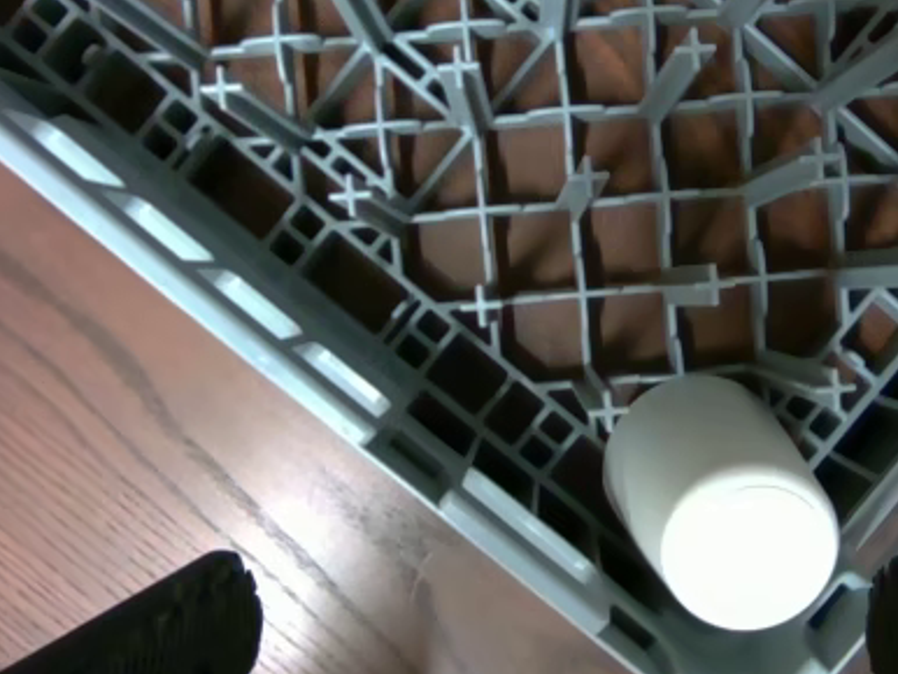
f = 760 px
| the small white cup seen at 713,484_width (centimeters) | 6 |
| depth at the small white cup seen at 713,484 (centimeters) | 23 |
